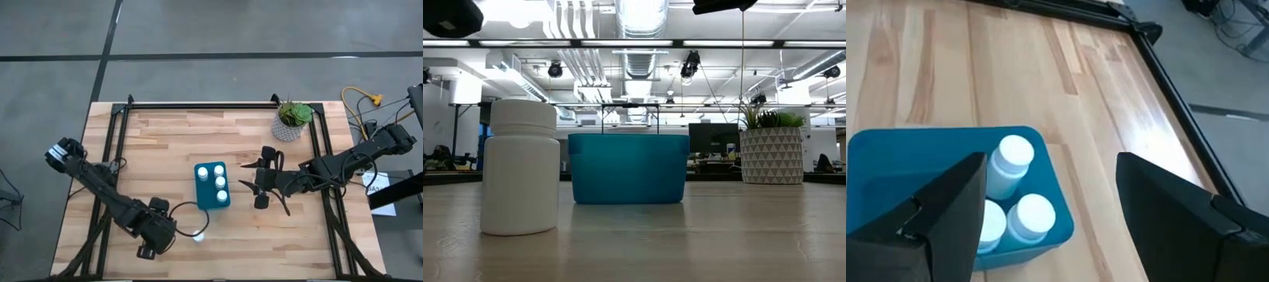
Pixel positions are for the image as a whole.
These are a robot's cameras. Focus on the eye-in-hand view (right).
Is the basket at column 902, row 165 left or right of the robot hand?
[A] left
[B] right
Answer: A
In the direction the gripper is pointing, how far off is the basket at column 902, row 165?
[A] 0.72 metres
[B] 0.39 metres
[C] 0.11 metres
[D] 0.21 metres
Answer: D
